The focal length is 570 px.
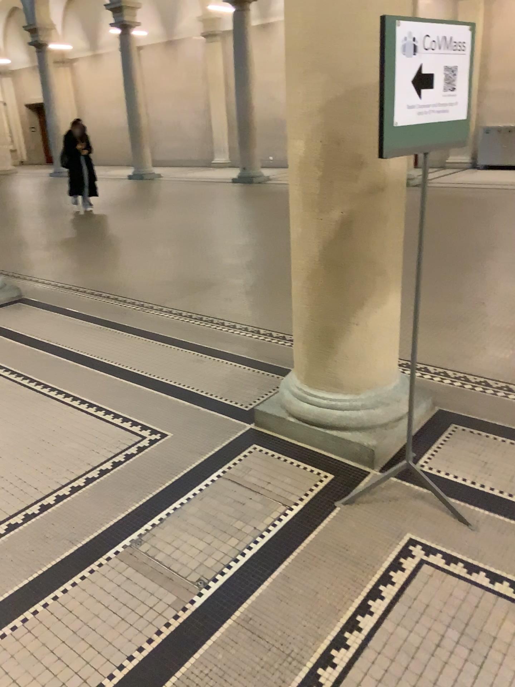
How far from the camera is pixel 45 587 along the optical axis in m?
2.06

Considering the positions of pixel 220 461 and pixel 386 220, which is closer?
pixel 386 220

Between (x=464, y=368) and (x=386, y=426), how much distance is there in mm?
1112

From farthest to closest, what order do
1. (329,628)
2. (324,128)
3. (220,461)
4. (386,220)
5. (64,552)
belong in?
(220,461), (386,220), (324,128), (64,552), (329,628)

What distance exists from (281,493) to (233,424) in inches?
26.7

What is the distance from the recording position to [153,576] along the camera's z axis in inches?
82.3

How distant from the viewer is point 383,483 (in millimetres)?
2523

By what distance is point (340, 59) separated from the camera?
2275 millimetres

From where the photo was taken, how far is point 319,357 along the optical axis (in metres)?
2.79

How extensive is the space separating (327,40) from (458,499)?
1943mm

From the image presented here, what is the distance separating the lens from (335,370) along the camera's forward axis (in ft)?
9.08

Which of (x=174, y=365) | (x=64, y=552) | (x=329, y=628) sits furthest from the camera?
(x=174, y=365)

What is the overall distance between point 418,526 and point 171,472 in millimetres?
1150

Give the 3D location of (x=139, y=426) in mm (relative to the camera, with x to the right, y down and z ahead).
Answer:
(-647, 502, 3150)

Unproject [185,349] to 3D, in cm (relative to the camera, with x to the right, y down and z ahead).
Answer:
(-52, 9, 416)

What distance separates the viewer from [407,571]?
205cm

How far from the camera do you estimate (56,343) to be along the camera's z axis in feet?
14.4

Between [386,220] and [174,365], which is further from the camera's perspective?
[174,365]

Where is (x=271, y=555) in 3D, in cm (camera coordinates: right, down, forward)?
(6, 83, 216)

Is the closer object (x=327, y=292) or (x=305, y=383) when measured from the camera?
(x=327, y=292)

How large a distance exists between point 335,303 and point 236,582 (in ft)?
4.18

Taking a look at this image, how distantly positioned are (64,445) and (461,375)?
2.36 metres

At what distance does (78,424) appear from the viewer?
3.22m
